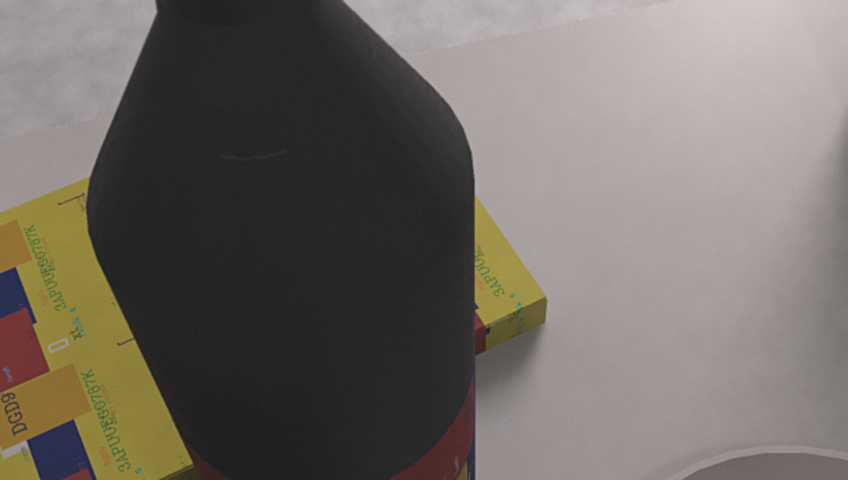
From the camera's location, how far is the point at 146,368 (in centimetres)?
48.1

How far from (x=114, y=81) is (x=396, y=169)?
4.620ft

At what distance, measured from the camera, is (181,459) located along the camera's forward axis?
0.457 m

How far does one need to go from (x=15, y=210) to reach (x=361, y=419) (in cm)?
31.4

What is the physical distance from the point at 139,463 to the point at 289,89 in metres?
0.281

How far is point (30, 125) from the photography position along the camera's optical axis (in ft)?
5.017

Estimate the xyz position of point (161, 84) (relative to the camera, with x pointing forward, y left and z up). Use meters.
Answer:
(0.221, 0.050, 0.029)

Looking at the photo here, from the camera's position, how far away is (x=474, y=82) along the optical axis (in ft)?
1.946

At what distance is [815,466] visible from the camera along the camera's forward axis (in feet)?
1.458

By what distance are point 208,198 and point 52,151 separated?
14.99 inches

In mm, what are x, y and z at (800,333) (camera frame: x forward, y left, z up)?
(503, -162, -40)

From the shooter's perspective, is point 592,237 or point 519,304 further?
point 592,237

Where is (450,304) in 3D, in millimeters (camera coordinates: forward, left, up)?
(267, -6, -15)

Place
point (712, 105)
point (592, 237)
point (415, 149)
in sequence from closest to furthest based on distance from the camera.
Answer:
point (415, 149) < point (592, 237) < point (712, 105)

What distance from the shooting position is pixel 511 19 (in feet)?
5.278

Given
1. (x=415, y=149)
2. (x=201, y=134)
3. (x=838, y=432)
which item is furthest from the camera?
(x=838, y=432)

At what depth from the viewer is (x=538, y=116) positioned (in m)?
0.579

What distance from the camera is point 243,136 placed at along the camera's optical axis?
0.218 m

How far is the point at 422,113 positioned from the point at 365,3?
4.677 feet

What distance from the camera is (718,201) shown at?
0.545m

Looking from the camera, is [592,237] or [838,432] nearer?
[838,432]

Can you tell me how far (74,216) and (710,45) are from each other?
1.073ft
